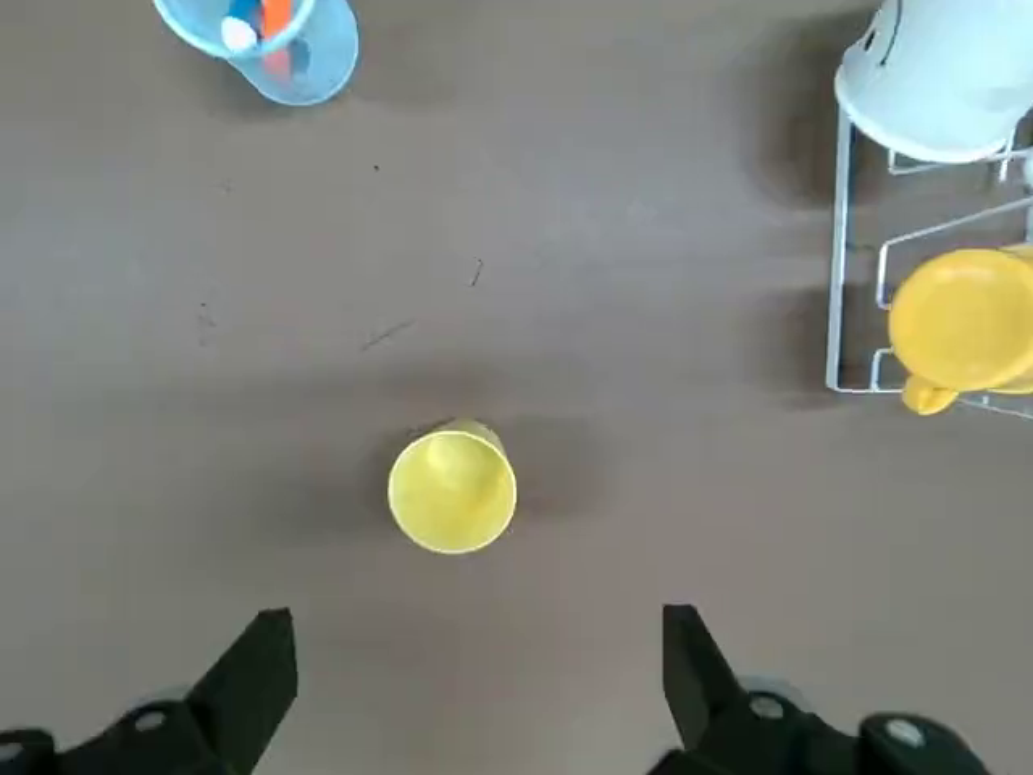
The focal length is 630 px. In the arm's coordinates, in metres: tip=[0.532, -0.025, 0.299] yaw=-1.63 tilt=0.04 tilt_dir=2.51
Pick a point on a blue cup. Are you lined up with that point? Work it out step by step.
Blue cup: at (320, 36)
Going straight down, the gripper lands at: (515, 407)
Error right in the image: about -0.107 m
Error up in the image: about 0.225 m
Image right, in the arm's axes = (cos(yaw), sin(yaw)) = (cos(-1.63), sin(-1.63)) = (-0.059, -0.998)
Image up, in the arm's axes = (-sin(yaw), cos(yaw)) = (0.998, -0.059)
Move = error right * image right + error up * image up = -0.107 * (-0.059, -0.998) + 0.225 * (0.998, -0.059) = (0.231, 0.094) m
New position = tip + move = (0.532, -0.025) + (0.231, 0.094) = (0.763, 0.069) m
Distance to move = sqrt(0.231^2 + 0.094^2) = 0.249 m
Lined up (within 0.02 m)? 0.249 >= 0.02, so no
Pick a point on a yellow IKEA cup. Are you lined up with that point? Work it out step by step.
Yellow IKEA cup: at (454, 480)
Going straight down, the gripper lands at: (515, 407)
Error right in the image: about -0.041 m
Error up in the image: about -0.042 m
Image right, in the arm's axes = (cos(yaw), sin(yaw)) = (cos(-1.63), sin(-1.63)) = (-0.059, -0.998)
Image up, in the arm's axes = (-sin(yaw), cos(yaw)) = (0.998, -0.059)
Move = error right * image right + error up * image up = -0.041 * (-0.059, -0.998) + (-0.042) * (0.998, -0.059) = (-0.039, 0.043) m
New position = tip + move = (0.532, -0.025) + (-0.039, 0.043) = (0.493, 0.018) m
Distance to move = sqrt((-0.039)^2 + 0.043^2) = 0.058 m
Lined up (within 0.02 m)? 0.058 >= 0.02, so no
